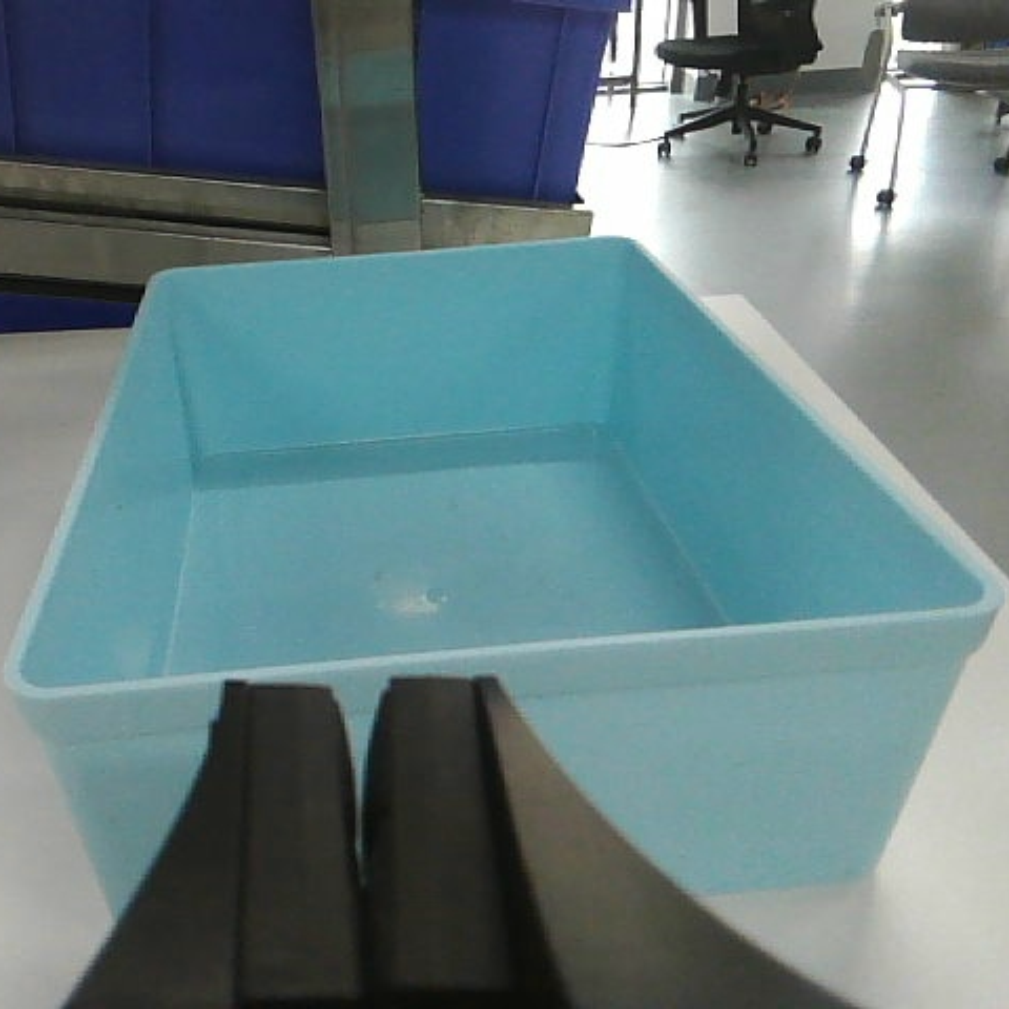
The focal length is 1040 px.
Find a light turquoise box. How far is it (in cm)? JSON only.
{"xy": [501, 528], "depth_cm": 47.8}
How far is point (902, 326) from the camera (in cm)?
257.0
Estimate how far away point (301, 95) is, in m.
0.73
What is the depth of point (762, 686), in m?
0.26
